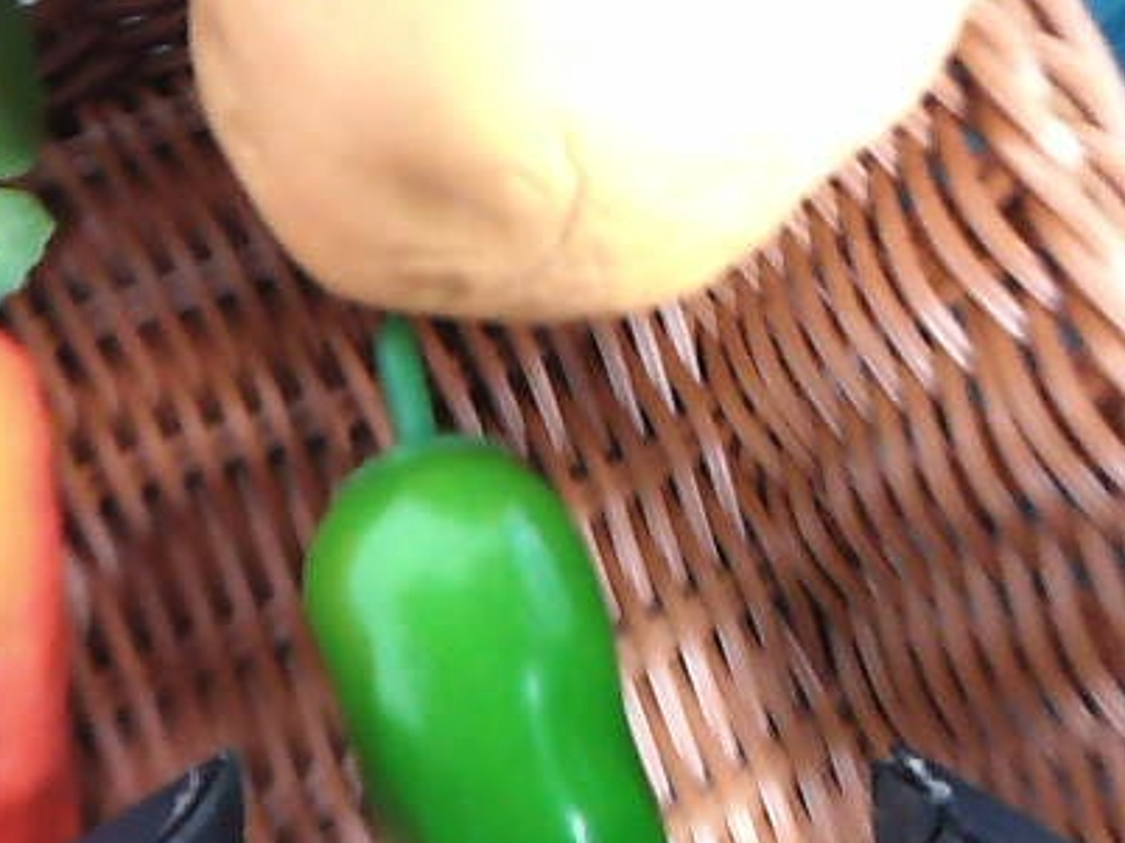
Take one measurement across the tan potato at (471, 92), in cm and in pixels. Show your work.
Real size ≈ 7.4 cm
Opposite edges: (200, 92), (922, 92)
Size in pixels = 922 − 200 = 722 px
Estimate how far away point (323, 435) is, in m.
0.171
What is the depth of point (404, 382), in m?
0.154
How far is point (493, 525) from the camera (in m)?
0.137
